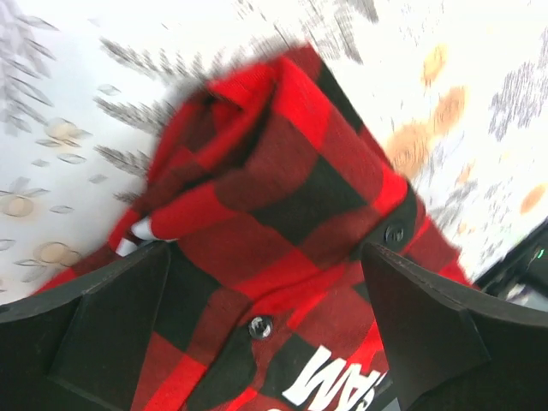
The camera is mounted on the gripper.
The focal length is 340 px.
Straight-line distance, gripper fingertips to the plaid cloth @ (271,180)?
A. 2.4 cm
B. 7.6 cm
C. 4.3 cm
C. 4.3 cm
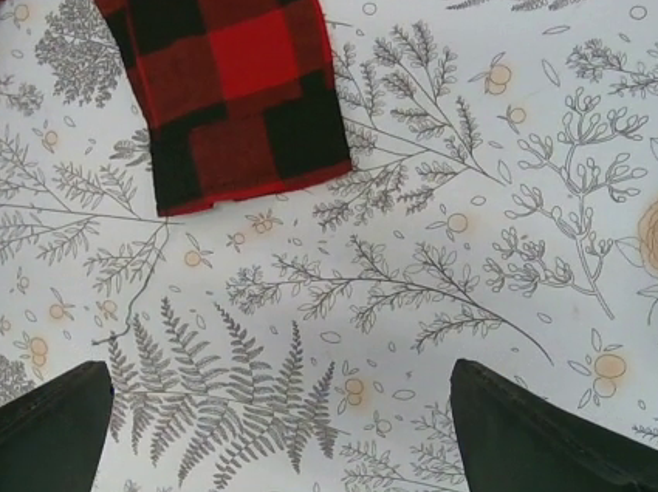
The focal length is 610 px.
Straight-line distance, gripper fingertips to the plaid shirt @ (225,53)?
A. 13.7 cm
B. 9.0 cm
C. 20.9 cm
C. 20.9 cm
